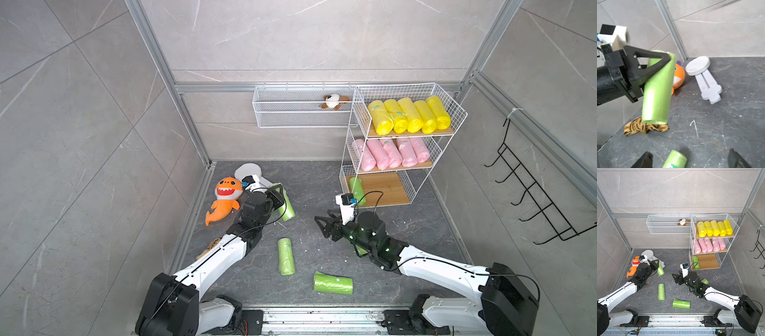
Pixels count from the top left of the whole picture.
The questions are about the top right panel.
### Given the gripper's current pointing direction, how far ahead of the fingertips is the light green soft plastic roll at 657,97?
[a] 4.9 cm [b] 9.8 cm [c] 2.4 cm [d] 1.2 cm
[b] 9.8 cm

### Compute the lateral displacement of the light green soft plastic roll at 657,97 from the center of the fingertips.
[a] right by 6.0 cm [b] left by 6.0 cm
[b] left by 6.0 cm

